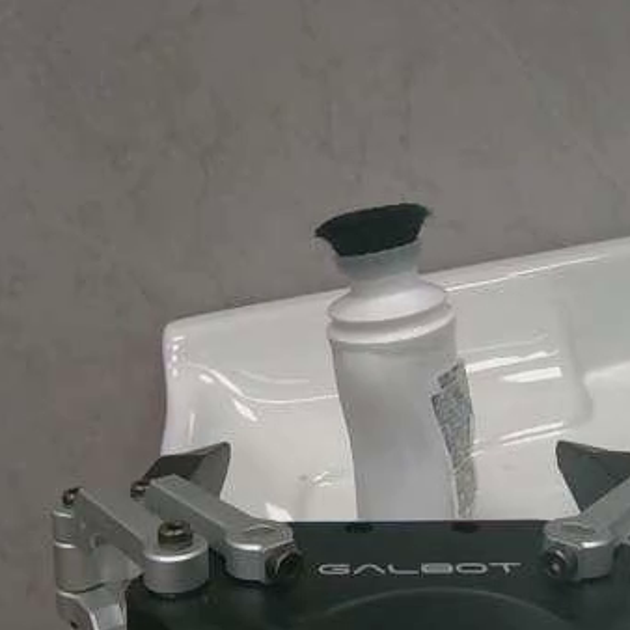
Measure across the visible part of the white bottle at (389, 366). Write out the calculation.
Real span ≈ 3.6 cm
Edges: (337, 376), (458, 355)
Span in pixels = √((458 − 337)² + (376 − 355)²) = 123 px
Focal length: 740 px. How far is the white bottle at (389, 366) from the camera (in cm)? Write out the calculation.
Distance from the camera = focal length × real span ÷ span in pixels = 740 × 3.6 ÷ 123 = 21.7 cm
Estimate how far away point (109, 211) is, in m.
0.39
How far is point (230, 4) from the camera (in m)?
0.37
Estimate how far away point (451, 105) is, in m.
0.40
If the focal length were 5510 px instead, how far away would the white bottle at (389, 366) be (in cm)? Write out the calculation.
Distance from the camera = focal length × real span ÷ span in pixels = 5510 × 3.6 ÷ 123 = 161.3 cm
